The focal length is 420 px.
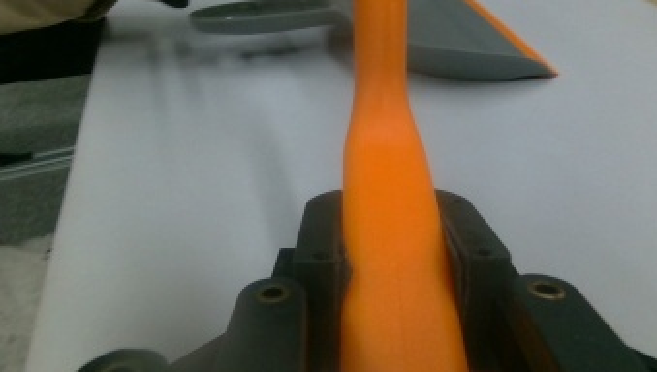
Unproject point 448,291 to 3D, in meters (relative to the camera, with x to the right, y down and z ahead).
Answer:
(0.022, 0.019, 0.074)

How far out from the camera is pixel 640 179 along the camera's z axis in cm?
22.8

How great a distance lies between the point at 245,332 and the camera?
0.199 ft

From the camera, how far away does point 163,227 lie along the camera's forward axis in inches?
8.42

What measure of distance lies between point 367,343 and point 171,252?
0.156m

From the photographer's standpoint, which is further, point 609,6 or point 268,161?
point 609,6

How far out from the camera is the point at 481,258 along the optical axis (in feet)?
0.231

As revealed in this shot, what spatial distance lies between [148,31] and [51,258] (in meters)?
0.230

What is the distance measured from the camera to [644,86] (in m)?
0.295

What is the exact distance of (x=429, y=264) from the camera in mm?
77

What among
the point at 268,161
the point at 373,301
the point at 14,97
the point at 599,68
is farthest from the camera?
the point at 14,97

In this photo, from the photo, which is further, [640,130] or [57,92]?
[57,92]

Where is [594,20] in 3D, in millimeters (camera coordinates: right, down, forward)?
(239, -149, 370)

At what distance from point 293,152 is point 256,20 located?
0.368 ft

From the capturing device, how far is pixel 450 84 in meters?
0.301

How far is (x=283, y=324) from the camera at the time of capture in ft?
0.205

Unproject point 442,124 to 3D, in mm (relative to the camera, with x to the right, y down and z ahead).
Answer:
(74, -39, 268)

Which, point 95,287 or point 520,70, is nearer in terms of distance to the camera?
point 95,287

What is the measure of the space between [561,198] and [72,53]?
372mm

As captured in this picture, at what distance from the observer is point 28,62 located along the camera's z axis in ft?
1.043

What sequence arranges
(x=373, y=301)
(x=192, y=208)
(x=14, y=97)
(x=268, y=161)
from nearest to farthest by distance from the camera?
(x=373, y=301) < (x=192, y=208) < (x=268, y=161) < (x=14, y=97)

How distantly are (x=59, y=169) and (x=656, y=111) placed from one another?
1.288 m
